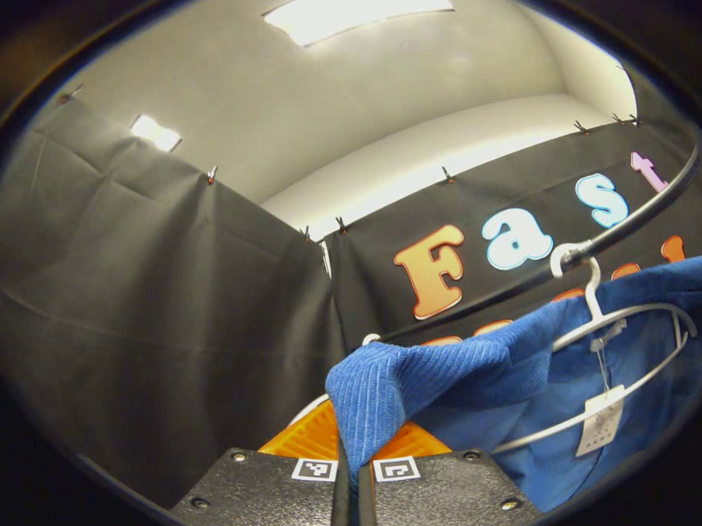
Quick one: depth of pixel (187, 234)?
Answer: 56.0 cm, roughly.
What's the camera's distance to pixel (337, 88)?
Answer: That's 137.2 cm.
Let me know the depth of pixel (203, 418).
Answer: 35.0 cm.
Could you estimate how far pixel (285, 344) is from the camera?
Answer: I'd say 68.6 cm.
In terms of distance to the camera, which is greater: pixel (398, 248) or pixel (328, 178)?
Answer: Pixel (328, 178) is more distant.
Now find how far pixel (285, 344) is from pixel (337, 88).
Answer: Around 183.6 cm.
